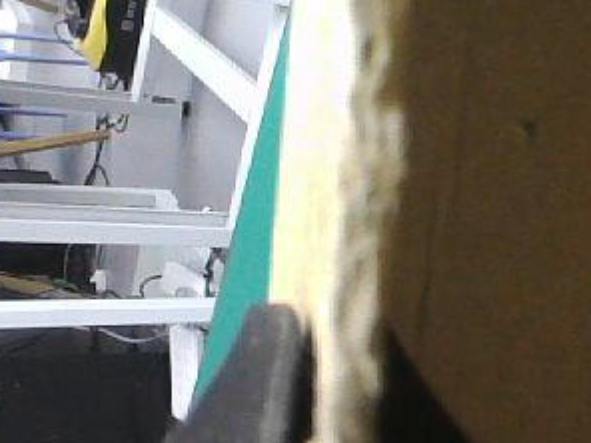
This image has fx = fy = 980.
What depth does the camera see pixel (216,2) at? About 2.591 m from the camera.
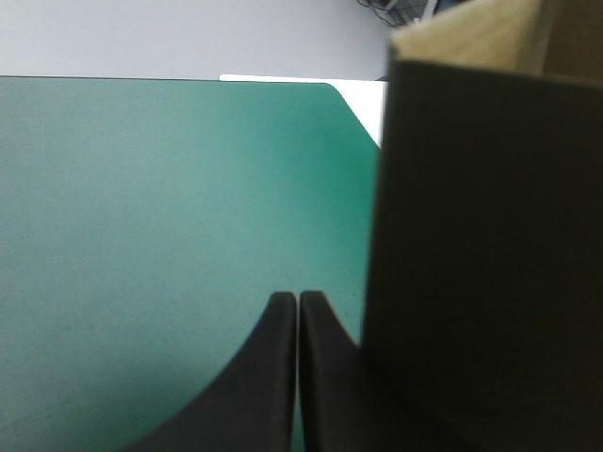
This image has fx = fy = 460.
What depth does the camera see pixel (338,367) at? About 0.081 m from the camera.
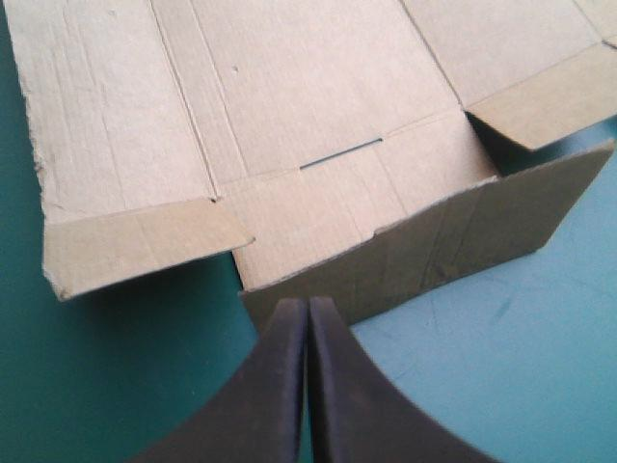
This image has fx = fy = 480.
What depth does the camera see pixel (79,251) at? About 0.237 m from the camera.
